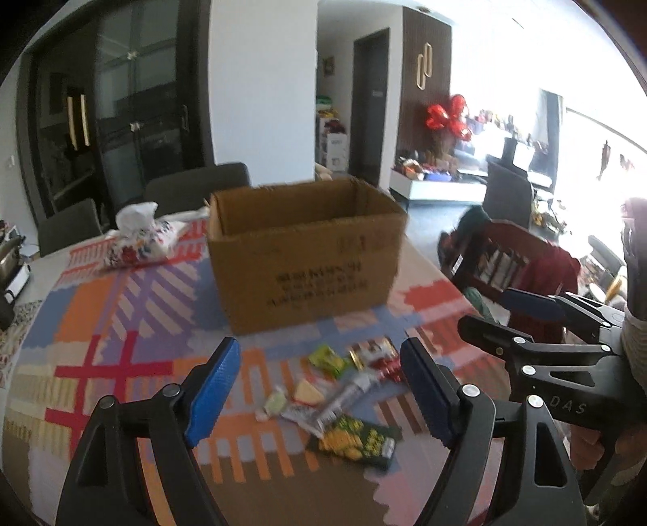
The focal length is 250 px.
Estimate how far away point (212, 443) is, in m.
0.198
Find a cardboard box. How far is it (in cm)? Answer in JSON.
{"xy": [302, 253], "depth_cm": 25.9}
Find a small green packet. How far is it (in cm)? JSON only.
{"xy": [354, 439], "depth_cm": 20.4}
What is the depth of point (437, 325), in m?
0.332
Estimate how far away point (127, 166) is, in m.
1.093
